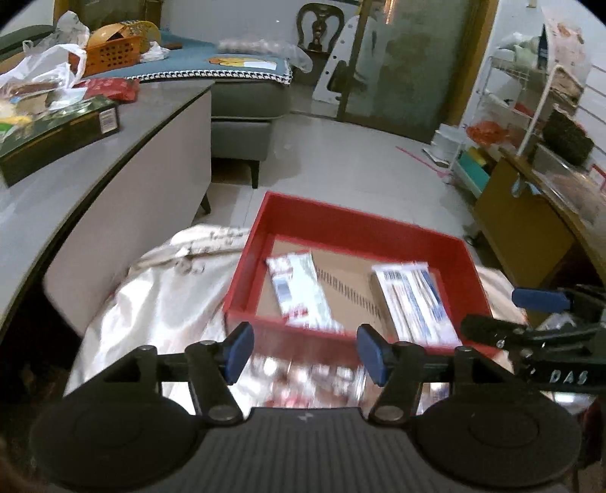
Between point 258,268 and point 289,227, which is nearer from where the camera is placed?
point 258,268

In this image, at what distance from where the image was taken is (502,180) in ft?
2.40

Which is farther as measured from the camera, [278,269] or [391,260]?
[391,260]

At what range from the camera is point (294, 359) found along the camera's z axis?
26.8 cm

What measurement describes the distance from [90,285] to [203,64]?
0.73m

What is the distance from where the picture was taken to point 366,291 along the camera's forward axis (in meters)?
0.36

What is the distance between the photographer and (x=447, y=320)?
12.30 inches

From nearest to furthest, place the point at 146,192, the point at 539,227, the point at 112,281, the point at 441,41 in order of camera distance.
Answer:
the point at 112,281
the point at 146,192
the point at 539,227
the point at 441,41

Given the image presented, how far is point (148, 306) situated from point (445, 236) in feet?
1.28

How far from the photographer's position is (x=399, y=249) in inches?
15.30

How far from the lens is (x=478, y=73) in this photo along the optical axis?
45.03 inches

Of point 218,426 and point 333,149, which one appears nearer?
point 218,426

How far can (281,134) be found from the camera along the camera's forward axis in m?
1.36

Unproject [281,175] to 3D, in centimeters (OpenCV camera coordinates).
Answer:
(-9.3, -33.8, 105.3)

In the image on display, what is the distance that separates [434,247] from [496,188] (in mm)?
637

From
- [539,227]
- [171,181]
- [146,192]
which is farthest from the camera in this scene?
[539,227]

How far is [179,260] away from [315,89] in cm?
216.1

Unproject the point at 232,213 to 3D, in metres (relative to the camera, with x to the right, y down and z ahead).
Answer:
(-0.226, -0.156, 0.852)

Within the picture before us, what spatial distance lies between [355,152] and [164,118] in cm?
114.7

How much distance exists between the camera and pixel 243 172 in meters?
1.02

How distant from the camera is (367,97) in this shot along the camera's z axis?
1612 mm

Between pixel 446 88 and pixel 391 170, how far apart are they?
2.994 feet

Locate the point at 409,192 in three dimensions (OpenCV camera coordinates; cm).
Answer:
(46.1, -31.2, 115.7)
